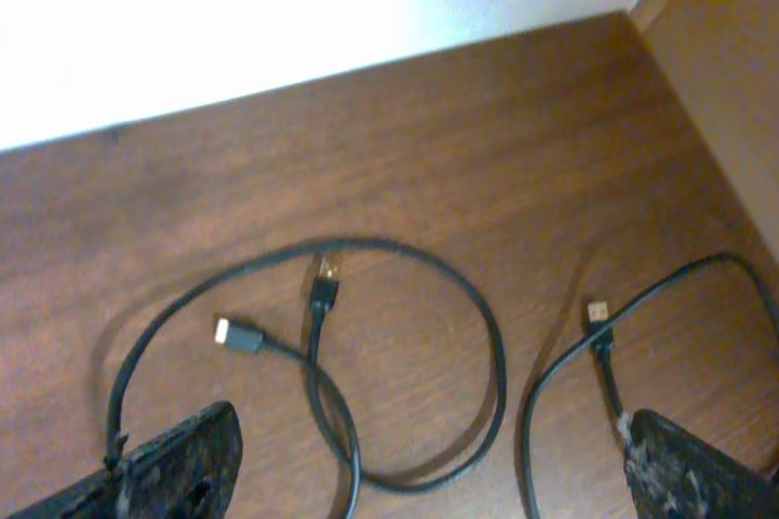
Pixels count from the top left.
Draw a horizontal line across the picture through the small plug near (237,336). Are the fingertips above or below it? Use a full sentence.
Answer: In the picture, the fingertips are below the small plug near (237,336).
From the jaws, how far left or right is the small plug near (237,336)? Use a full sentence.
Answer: To line the gripper up with the small plug near (237,336), it needs to move 0.118 m to the left.
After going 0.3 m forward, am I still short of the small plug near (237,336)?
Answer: no
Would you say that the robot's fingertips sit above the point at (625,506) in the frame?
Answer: Yes.
